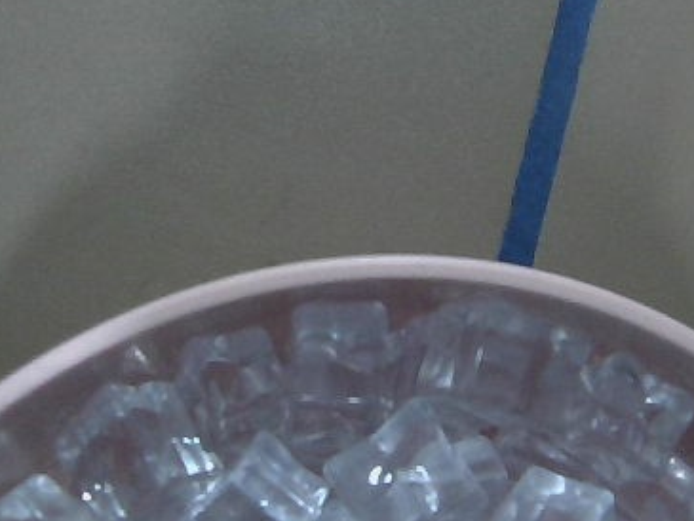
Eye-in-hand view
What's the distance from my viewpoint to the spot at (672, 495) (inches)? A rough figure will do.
7 inches
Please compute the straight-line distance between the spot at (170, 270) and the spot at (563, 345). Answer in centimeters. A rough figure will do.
10 centimeters
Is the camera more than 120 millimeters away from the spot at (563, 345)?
yes
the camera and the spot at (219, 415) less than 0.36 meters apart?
yes
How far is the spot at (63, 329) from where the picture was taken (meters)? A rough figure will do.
0.23 meters
